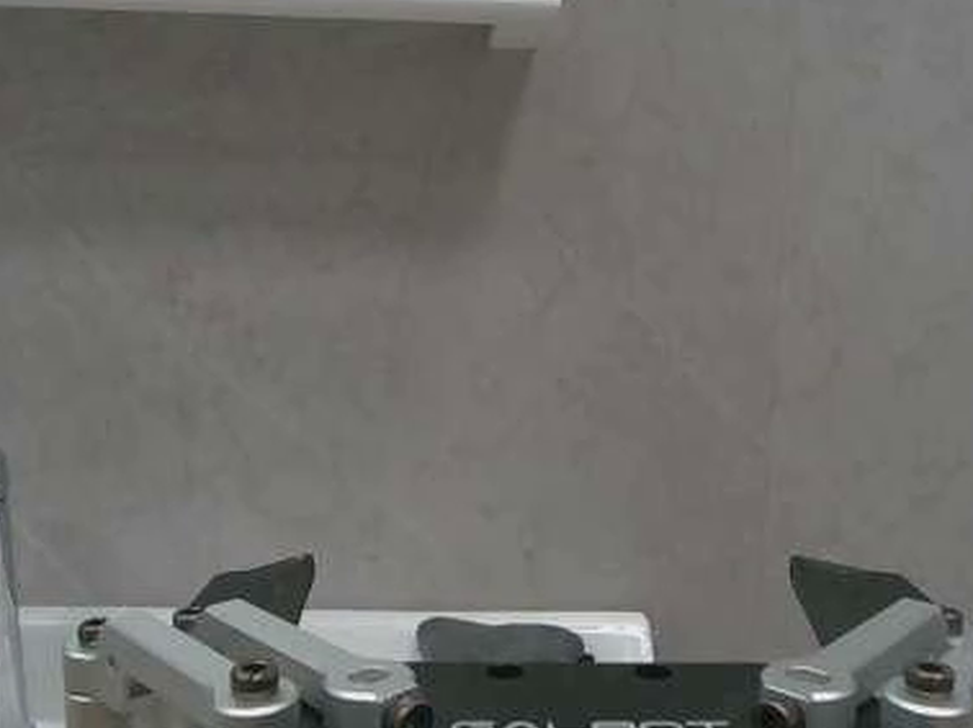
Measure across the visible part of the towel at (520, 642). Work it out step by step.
True size ~ 10.5 cm
Edge pixels: (415, 638), (585, 645)
Size in pixels = sqrt((585 - 415)**2 + (645 - 638)**2) = 170 px
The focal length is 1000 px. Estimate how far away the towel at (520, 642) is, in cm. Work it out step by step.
Distance = focal length * true size / size in pixels = 1000 * 10.5 / 170 = 61.8 cm
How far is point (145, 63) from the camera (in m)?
0.60
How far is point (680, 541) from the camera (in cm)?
66.6
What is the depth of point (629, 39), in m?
0.61
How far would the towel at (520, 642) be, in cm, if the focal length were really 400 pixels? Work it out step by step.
Distance = focal length * true size / size in pixels = 400 * 10.5 / 170 = 24.7 cm
